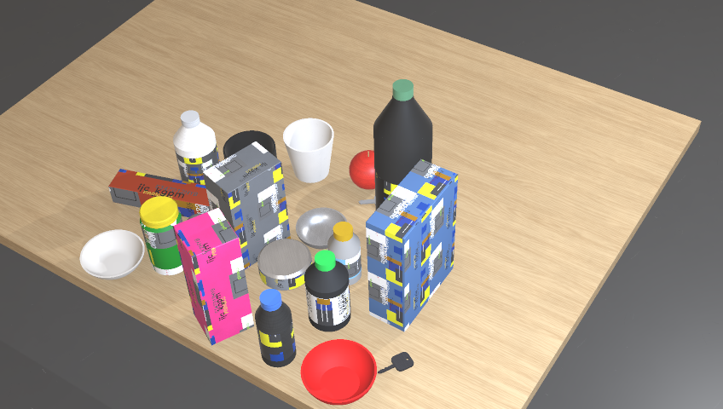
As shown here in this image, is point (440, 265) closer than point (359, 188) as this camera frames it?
Yes

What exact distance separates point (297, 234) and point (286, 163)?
20.2 cm

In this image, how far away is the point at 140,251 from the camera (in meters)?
1.625

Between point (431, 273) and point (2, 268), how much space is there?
1517mm

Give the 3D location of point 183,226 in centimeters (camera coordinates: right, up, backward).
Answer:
(-24.8, -3.0, -141.1)

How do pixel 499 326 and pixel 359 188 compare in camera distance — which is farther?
pixel 359 188

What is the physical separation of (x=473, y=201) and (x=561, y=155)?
19.6 centimetres

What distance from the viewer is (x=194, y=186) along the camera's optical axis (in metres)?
1.696

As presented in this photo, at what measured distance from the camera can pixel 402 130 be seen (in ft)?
4.776

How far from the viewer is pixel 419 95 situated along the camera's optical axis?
6.251 ft

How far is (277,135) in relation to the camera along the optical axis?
1.839m

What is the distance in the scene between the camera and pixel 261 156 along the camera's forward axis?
1540mm

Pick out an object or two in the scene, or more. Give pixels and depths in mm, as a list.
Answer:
- key [399, 362]: 1478 mm
- bowl [112, 254]: 1643 mm

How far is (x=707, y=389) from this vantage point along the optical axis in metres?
2.303

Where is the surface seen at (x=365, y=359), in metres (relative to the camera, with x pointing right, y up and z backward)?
(0.006, -0.224, -1.460)

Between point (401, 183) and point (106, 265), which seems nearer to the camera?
point (401, 183)

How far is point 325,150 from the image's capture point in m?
1.695

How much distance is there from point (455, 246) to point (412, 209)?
25.0 cm
